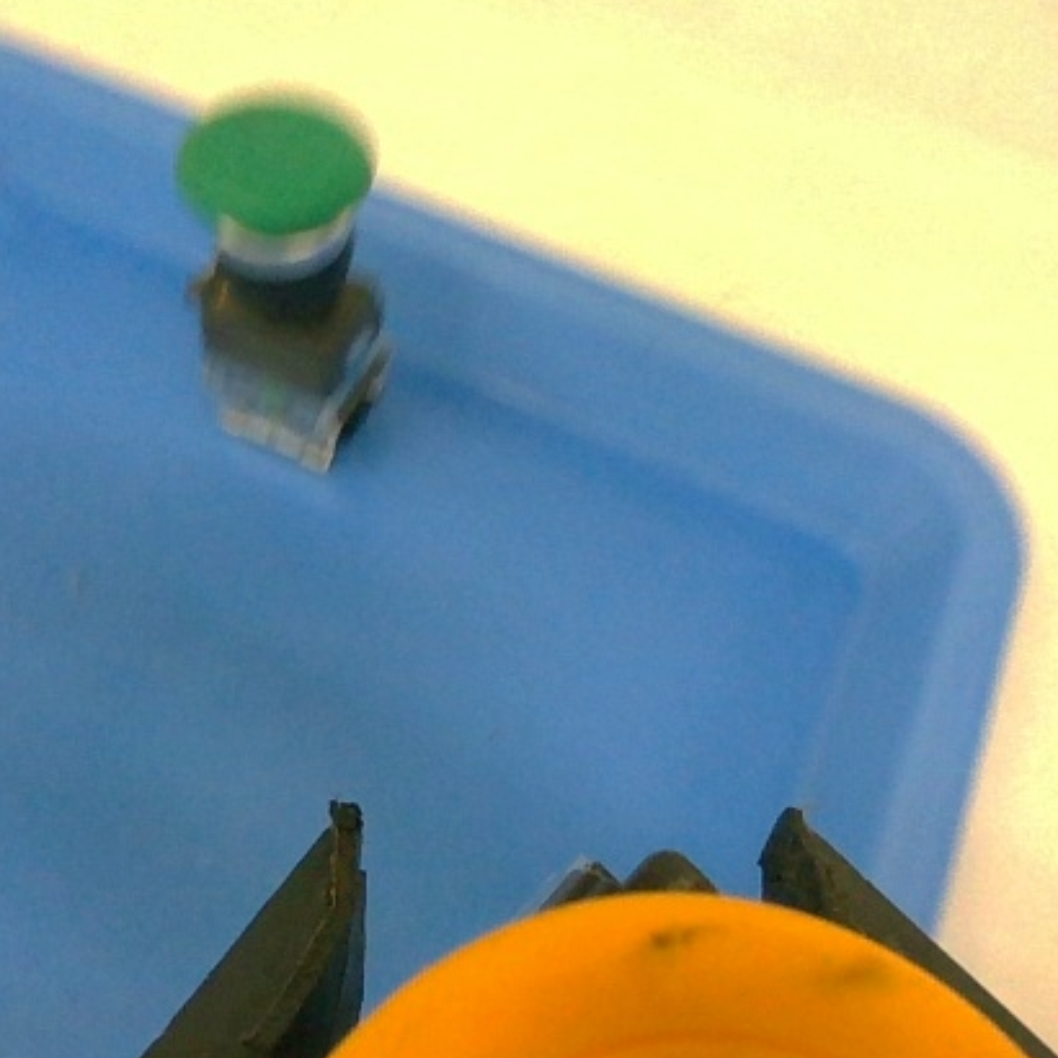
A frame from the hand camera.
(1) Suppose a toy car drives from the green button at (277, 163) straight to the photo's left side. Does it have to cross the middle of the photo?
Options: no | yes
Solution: no
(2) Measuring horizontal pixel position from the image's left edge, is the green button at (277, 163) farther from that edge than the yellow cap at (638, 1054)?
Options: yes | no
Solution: no
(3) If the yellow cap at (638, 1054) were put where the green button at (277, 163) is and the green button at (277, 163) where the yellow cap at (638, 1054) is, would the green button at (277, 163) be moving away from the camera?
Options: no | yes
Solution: no
